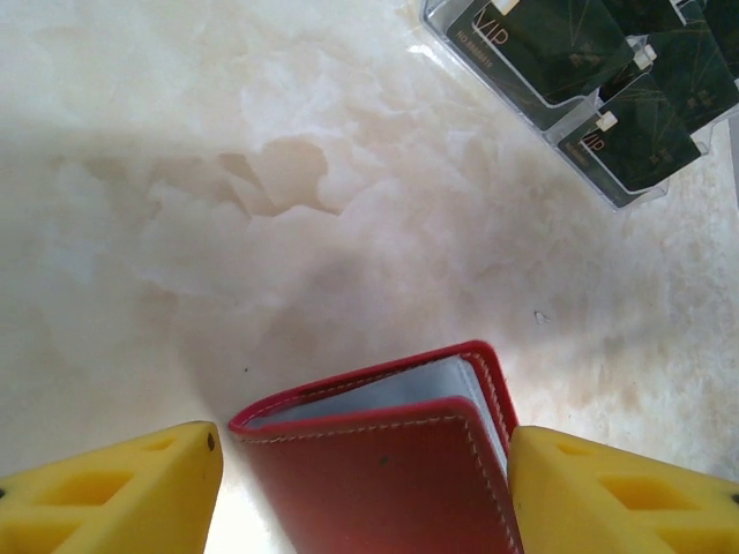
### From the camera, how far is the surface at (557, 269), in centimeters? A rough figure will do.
About 25 cm from the camera.

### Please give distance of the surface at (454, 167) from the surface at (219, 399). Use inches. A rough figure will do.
Looks like 6 in.

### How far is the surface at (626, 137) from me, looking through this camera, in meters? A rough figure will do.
0.26 m from the camera.

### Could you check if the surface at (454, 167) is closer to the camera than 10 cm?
no

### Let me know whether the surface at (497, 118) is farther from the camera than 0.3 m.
no

